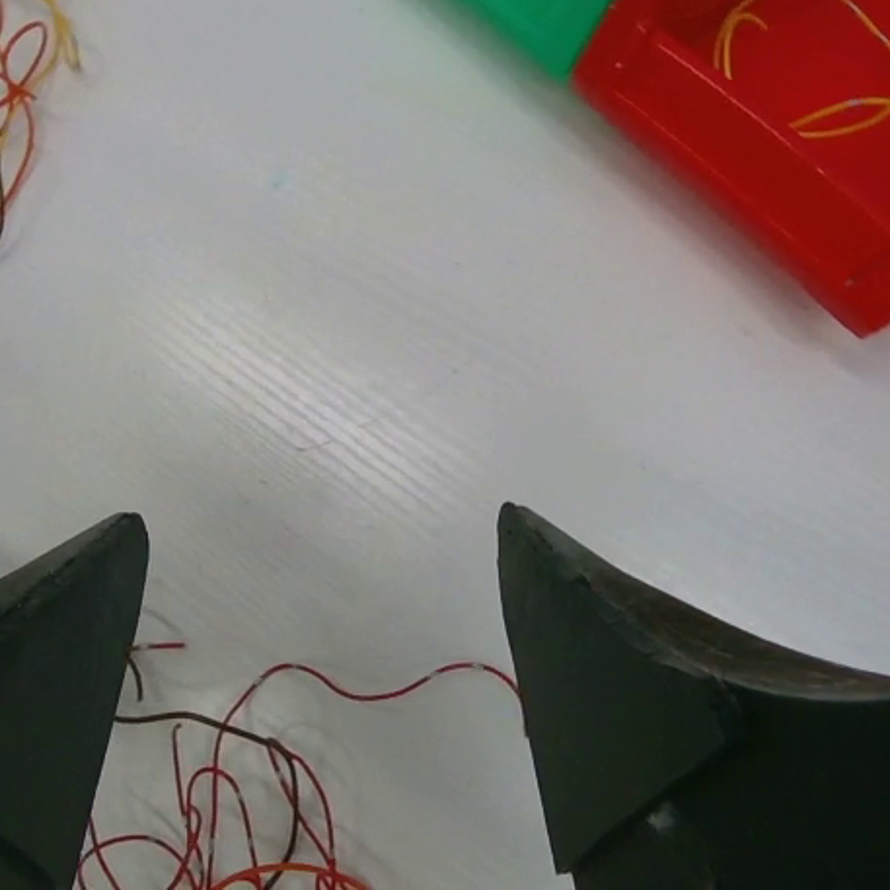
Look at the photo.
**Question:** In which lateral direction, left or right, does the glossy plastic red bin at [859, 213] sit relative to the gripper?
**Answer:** right

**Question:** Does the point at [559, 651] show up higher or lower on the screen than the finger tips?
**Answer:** lower

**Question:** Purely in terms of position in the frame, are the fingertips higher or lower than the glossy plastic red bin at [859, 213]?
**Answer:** lower

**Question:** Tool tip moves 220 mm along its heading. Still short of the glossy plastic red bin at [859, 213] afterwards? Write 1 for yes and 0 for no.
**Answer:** 0

